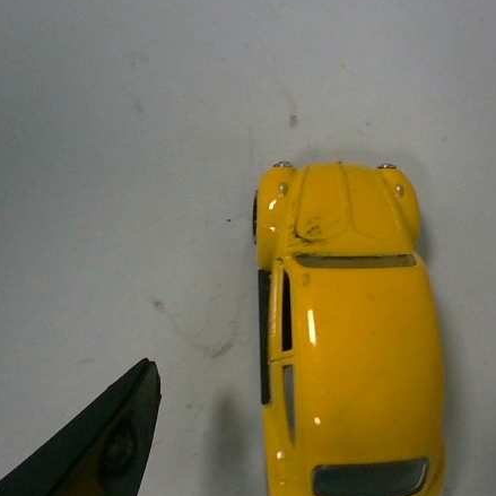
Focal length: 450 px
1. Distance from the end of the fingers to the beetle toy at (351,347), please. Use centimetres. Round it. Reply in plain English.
Straight-line range from the fingertips to the beetle toy at (351,347): 1cm.
